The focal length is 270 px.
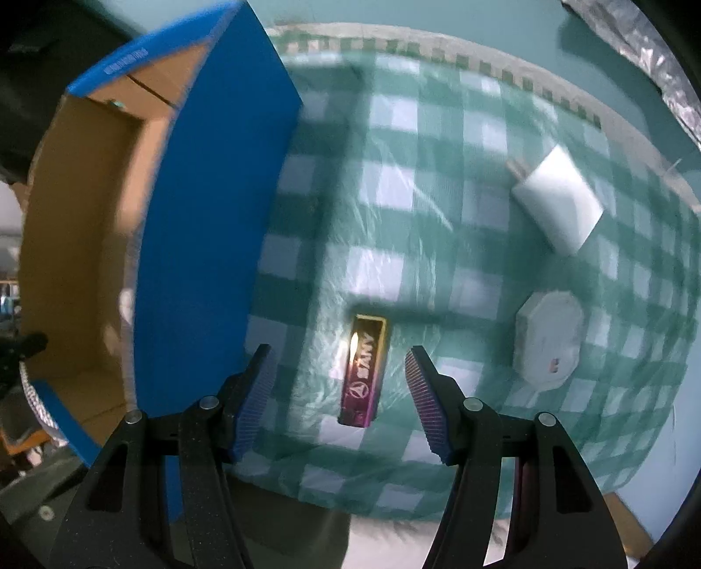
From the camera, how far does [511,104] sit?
150 millimetres

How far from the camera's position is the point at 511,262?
0.520 ft

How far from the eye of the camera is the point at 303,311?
0.601 feet

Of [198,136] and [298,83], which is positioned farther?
[298,83]

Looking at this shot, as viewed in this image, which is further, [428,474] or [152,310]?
[428,474]

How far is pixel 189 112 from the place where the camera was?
3.11 inches

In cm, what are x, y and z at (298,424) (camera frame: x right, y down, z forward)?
(-3.2, 10.9, 18.6)

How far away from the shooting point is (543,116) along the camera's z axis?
0.144 m

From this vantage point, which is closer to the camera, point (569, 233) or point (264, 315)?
point (569, 233)

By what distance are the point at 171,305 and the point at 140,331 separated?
0.021 m

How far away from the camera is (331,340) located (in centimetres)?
18.0

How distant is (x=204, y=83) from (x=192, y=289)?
9.5 centimetres

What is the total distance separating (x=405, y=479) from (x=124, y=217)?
363mm

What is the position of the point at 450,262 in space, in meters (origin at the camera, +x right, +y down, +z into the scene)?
(0.073, -0.014, 0.166)

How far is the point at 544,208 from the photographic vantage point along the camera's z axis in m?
0.131

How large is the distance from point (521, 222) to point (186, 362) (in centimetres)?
22.6

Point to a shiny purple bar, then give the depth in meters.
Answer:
(366, 372), 0.168 meters

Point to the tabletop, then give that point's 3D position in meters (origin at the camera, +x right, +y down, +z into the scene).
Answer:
(438,205), at (0.066, -0.052, 0.166)

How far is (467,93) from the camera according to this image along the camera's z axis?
6.13 inches
